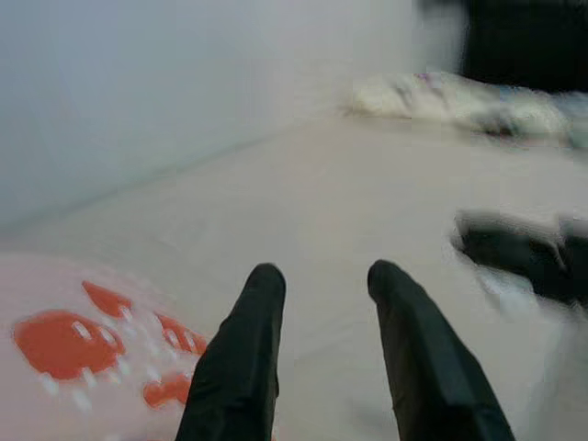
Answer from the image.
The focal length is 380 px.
| camera-to-surface at (491, 151) distance | 101.9 centimetres |
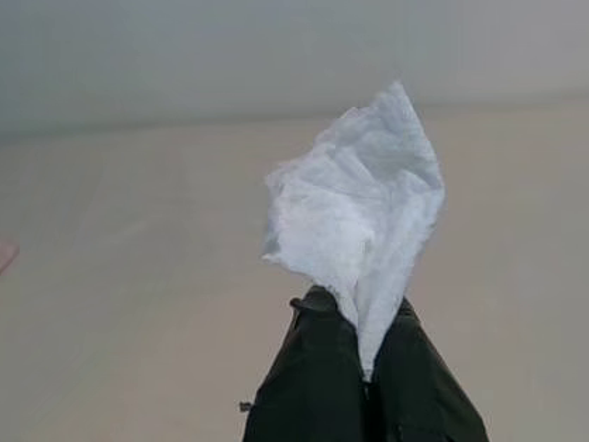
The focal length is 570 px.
| camera-to-crumpled white tissue @ (358, 196) distance | 10.8 centimetres |
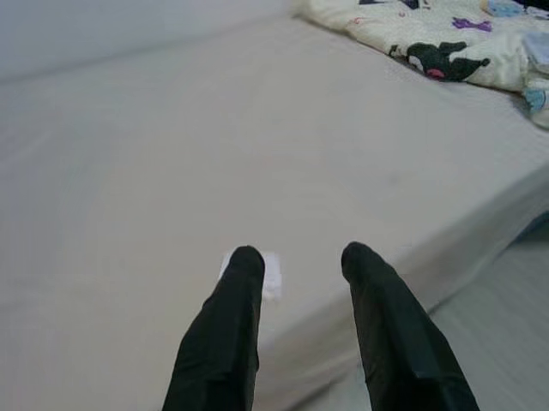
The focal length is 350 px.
| camera-to-surface at (220, 73) distance | 86.7 centimetres |
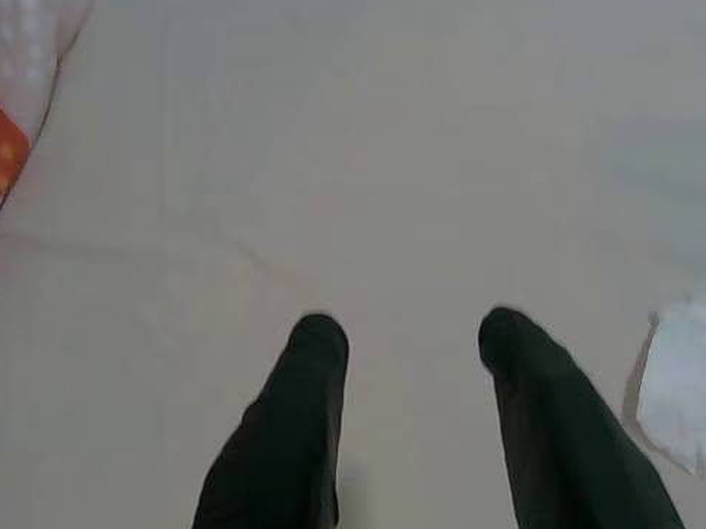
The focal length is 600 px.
| camera-to-surface at (76, 427) distance | 29.1 centimetres |
